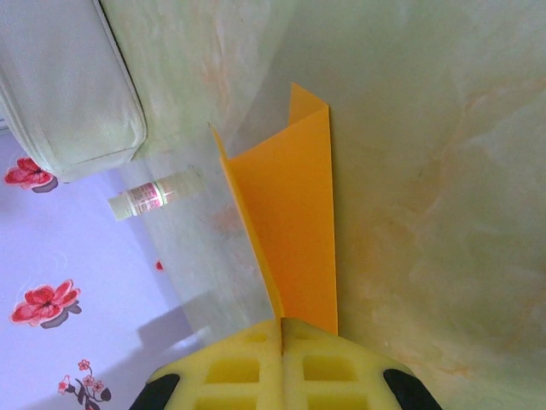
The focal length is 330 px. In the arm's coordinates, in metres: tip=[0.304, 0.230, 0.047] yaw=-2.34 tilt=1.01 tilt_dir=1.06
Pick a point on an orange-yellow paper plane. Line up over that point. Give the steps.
Orange-yellow paper plane: pixel (294, 214)
Going straight down, the gripper lands at: (369, 281)
Error right in the image ≈ -0.028 m
Error up in the image ≈ 0.013 m
Image right, in the arm's axes = (cos(yaw), sin(yaw)) = (cos(-2.34), sin(-2.34)) = (-0.696, -0.718)
Image up, in the arm's axes = (-sin(yaw), cos(yaw)) = (0.718, -0.696)
Move = error right × image right + error up × image up = -0.028 × (-0.696, -0.718) + 0.013 × (0.718, -0.696) = (0.029, 0.011) m
Goal = tip + move = (0.304, 0.230) + (0.029, 0.011) = (0.333, 0.241) m
Distance to move = √(0.029² + 0.011²) = 0.031 m
Lined up before the move (within 0.02 m)? 0.031 ≥ 0.02, so no
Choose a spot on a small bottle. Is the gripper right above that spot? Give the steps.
Small bottle: pixel (154, 196)
Going straight down, the gripper lands at: (369, 281)
Error right in the image ≈ -0.273 m
Error up in the image ≈ -0.119 m (measured parallel to the ground, though from here the point appears above the landing spot)
Image right, in the arm's axes = (cos(yaw), sin(yaw)) = (cos(-2.34), sin(-2.34)) = (-0.696, -0.718)
Image up, in the arm's axes = (-sin(yaw), cos(yaw)) = (0.718, -0.696)
Move = error right × image right + error up × image up = -0.273 × (-0.696, -0.718) + (-0.119) × (0.718, -0.696) = (0.105, 0.279) m
Goal = tip + move = (0.304, 0.230) + (0.105, 0.279) = (0.409, 0.509) m
Distance to move = √(0.105² + 0.279²) = 0.298 m
Lined up (within 0.02 m)? 0.298 ≥ 0.02, so no
